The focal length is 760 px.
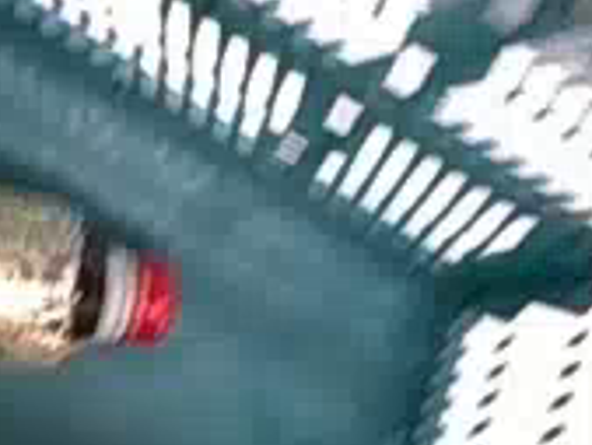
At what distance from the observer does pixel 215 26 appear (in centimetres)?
29.3

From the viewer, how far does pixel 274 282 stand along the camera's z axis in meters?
0.394

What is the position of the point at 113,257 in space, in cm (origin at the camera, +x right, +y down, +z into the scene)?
(-7.6, 1.4, 30.9)

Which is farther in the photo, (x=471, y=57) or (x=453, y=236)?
(x=453, y=236)

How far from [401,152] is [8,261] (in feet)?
0.546

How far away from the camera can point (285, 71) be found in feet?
0.998

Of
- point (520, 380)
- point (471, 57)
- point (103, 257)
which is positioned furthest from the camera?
point (520, 380)

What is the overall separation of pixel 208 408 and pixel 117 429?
0.149 feet

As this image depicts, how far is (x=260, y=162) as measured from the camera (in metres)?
0.382

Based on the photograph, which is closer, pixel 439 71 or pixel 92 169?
pixel 439 71

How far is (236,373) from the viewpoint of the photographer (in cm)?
37.6

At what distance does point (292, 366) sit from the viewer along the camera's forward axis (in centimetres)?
39.0

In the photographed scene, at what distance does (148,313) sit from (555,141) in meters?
0.170

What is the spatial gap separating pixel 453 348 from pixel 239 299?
113mm

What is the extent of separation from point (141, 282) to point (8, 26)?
143 mm

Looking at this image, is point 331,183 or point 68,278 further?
point 331,183

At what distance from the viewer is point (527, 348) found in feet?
1.178

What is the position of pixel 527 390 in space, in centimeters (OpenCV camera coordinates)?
(9.7, 7.2, 34.5)

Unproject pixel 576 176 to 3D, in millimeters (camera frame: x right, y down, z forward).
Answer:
(102, -17, 297)

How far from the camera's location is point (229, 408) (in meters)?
0.371

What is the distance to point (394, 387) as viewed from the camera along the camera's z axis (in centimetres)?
41.4

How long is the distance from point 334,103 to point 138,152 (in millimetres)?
114

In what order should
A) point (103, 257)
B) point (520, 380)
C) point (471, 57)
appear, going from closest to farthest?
1. point (471, 57)
2. point (103, 257)
3. point (520, 380)
